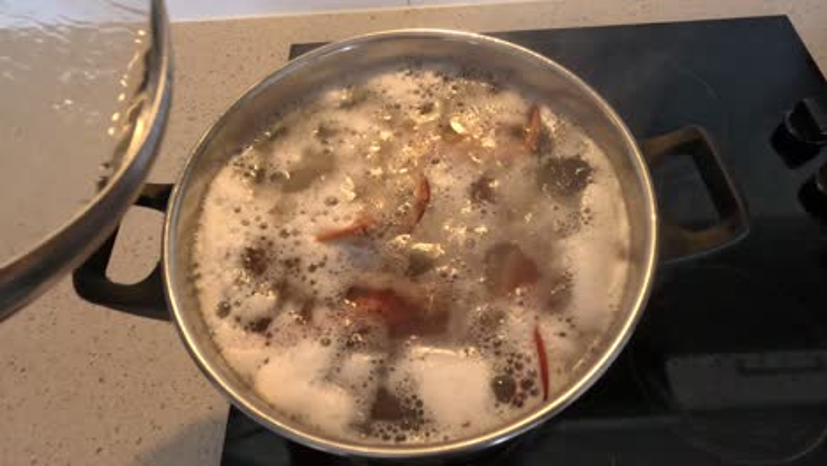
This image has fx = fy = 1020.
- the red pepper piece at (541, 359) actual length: 4.6 cm
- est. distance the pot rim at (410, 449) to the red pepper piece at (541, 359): 11.2 cm
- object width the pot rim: 26.1 cm
